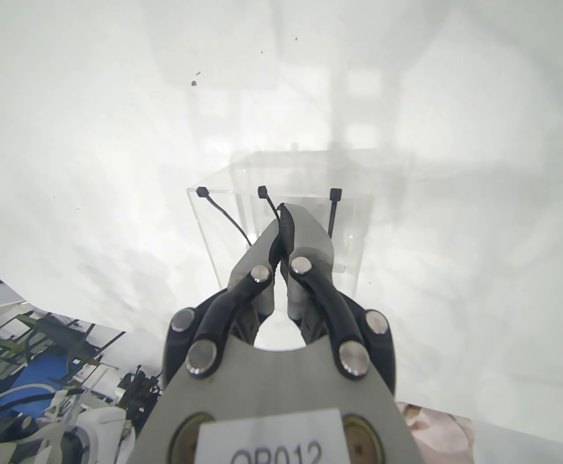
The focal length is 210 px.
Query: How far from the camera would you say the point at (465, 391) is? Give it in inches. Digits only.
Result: 8.5
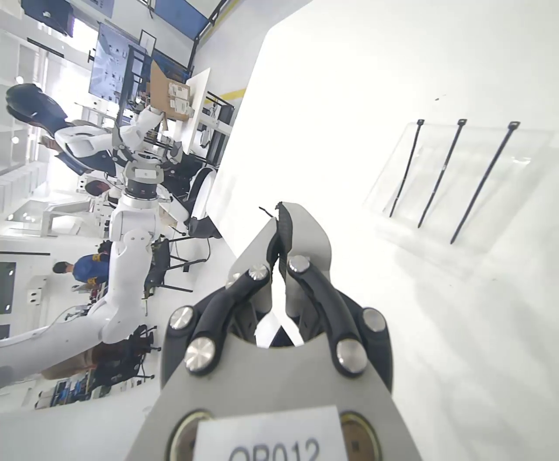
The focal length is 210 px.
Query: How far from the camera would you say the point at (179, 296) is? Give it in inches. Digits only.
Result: 109.1
